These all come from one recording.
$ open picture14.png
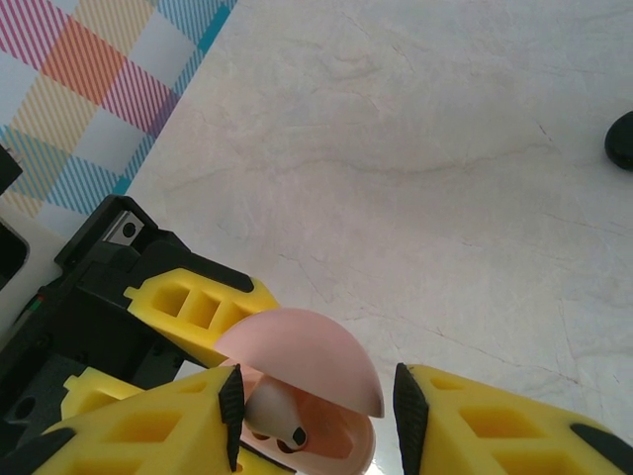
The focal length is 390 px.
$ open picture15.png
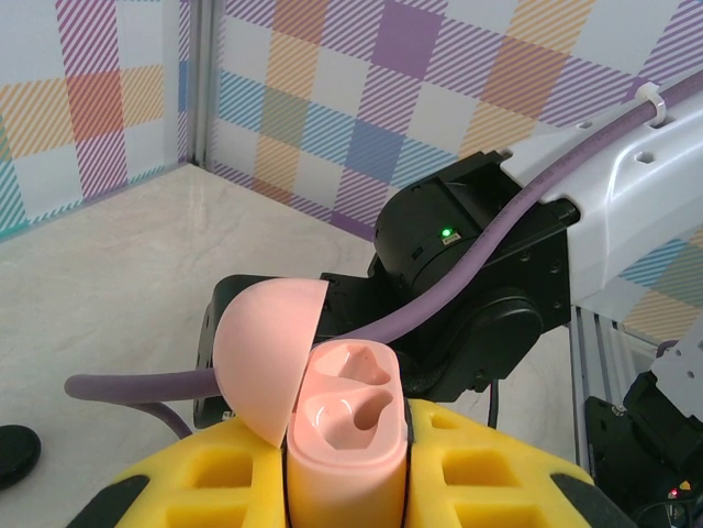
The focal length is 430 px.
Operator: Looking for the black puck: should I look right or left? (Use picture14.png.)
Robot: right
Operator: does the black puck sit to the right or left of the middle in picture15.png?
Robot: left
